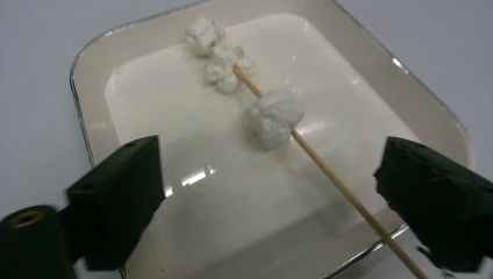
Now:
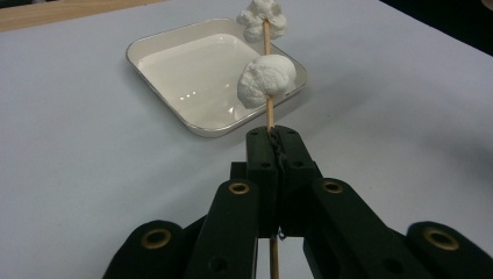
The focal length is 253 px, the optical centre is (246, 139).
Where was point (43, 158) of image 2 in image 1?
out of view
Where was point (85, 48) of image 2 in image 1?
[36, 38]
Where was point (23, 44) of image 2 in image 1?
out of view
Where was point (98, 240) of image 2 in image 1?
out of view
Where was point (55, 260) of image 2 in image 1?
out of view
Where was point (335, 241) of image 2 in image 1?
on the gripper
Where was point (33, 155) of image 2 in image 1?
out of view
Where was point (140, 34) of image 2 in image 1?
[135, 11]
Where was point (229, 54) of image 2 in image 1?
[289, 61]
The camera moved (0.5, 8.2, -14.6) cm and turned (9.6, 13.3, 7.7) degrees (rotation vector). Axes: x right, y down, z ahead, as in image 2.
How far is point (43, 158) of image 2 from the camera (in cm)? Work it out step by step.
Same point in image 1: out of view, so can't triangulate
Depth: about 19.0 cm
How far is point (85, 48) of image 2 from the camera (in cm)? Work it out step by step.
Same point in image 1: (36, 38)
Lens distortion: small
Without the rotation = (36, 38) rotated by (-9.6, -13.3, -7.7) degrees = (-87, 103)
Parallax in x = -87 - 85 = -172 px
Pixels from centre = -87 - 246 = -333 px
Depth = (focal length * move right - pixels from centre * move ahead) / parallax = (253 * 0.5 - (-333) * (-14.6)) / (-172) = (126.5 - 4861.8) / (-172) = -4735.3 / (-172) = 27.5 cm
